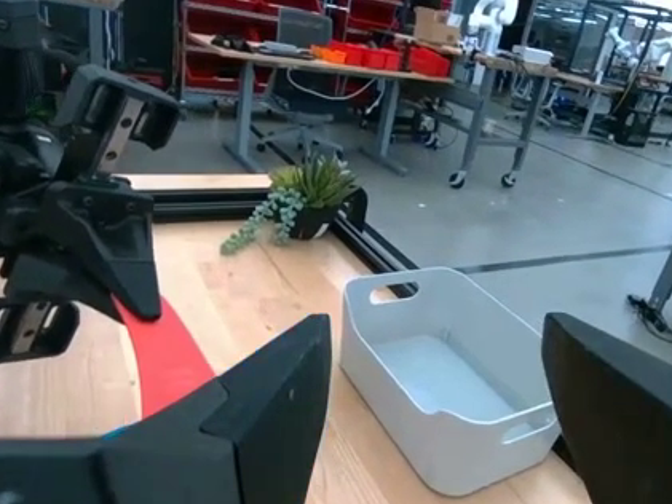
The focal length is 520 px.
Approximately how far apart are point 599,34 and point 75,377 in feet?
19.865

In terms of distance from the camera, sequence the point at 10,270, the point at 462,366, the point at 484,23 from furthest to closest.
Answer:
the point at 484,23, the point at 462,366, the point at 10,270

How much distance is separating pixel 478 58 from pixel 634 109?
9.916 ft

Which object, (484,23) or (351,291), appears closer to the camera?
(351,291)

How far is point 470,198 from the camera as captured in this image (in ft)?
11.508

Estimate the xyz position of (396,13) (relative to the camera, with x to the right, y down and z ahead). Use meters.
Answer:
(0.537, -2.097, 4.475)

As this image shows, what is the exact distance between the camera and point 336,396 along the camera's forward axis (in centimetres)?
45.1

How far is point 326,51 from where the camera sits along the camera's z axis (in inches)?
130.88

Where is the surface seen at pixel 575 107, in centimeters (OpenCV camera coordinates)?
(282.2, -170.3, 581.9)

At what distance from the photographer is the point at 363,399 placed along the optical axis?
1.476 ft

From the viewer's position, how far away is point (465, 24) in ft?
11.880

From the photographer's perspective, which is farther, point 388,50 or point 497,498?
point 388,50

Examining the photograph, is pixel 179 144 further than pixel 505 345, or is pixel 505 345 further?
pixel 179 144

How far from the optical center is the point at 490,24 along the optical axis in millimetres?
3246

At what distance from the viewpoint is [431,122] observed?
4.593 meters

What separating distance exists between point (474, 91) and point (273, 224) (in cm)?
322.2

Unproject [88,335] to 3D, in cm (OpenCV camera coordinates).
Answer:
(-21.6, 7.4, 47.5)

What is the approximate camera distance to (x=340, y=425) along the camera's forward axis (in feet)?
1.382

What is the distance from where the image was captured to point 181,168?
3.123 m

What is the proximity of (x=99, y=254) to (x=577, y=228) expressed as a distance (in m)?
3.500

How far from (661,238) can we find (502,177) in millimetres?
1259

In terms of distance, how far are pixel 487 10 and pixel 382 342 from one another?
3314 millimetres

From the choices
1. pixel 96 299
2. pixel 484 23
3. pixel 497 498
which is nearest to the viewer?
pixel 96 299
